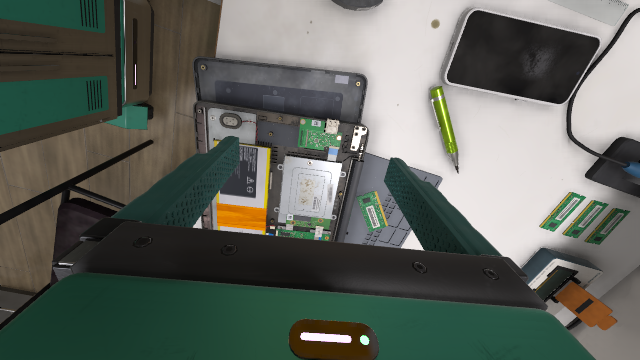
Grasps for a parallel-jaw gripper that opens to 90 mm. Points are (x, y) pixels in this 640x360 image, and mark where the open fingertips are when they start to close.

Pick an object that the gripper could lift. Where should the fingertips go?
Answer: [[430, 140], [459, 127]]

